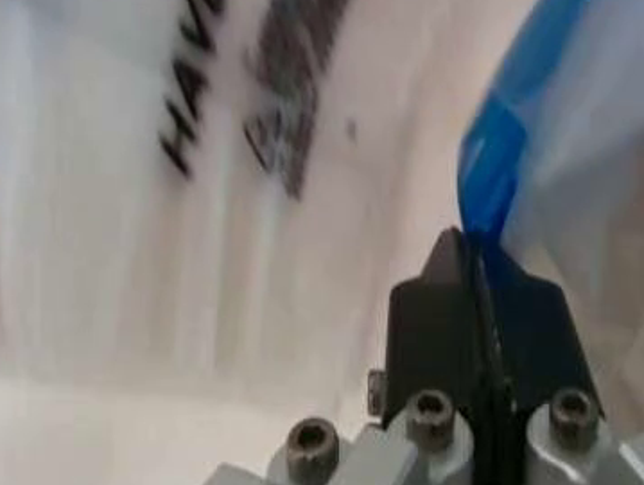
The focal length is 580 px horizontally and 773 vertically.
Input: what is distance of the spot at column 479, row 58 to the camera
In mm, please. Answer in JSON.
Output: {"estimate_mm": 320}
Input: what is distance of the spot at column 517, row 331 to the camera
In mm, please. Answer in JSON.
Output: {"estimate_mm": 106}
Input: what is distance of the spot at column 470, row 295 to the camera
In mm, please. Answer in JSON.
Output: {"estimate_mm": 119}
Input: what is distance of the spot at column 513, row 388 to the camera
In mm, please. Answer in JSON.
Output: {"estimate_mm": 95}
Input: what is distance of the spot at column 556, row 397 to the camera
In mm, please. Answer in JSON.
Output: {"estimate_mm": 89}
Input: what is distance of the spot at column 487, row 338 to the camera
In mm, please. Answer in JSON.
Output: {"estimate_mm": 109}
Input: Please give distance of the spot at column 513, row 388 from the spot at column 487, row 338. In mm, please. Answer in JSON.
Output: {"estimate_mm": 14}
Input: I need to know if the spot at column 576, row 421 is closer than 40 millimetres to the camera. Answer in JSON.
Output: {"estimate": false}
